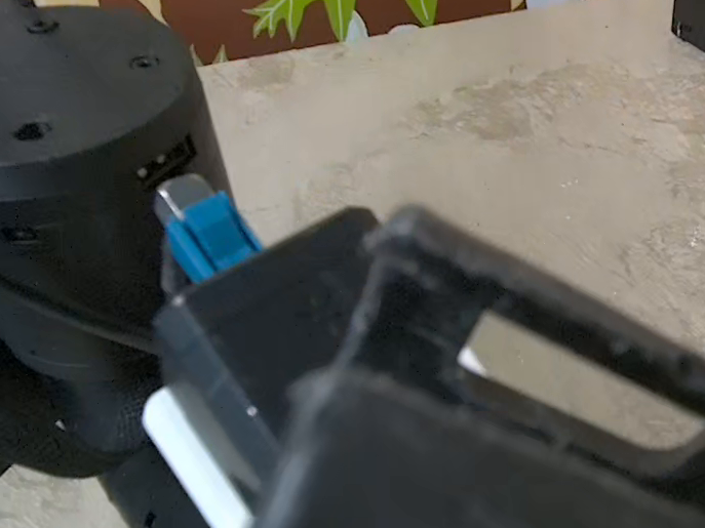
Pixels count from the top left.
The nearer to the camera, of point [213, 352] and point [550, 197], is point [213, 352].
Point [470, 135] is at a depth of 47 centimetres.
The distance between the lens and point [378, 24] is 65 centimetres.
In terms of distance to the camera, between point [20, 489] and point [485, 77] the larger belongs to point [485, 77].
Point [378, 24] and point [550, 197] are 31 centimetres apart.
